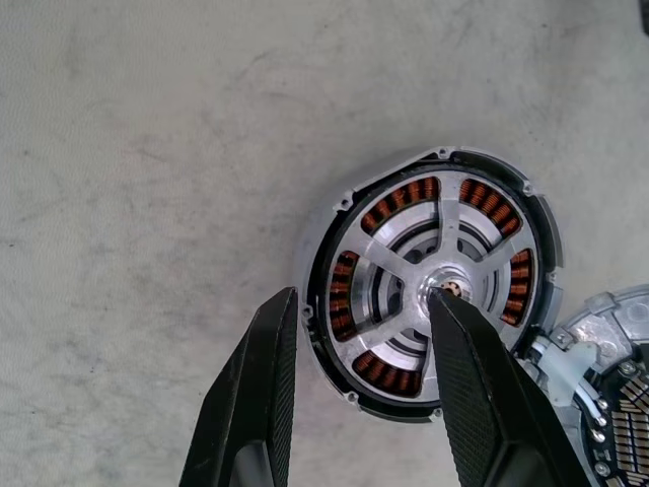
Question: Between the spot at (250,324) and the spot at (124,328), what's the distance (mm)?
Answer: Roughly 55 millimeters.

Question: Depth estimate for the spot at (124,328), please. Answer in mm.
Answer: About 115 millimeters.

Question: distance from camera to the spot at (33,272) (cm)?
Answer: Approximately 10.6 centimeters.

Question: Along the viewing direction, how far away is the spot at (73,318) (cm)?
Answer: Close to 11.0 centimeters.

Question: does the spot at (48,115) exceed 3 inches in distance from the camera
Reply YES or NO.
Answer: YES

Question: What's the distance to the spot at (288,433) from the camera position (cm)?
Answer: Roughly 7.8 centimeters.

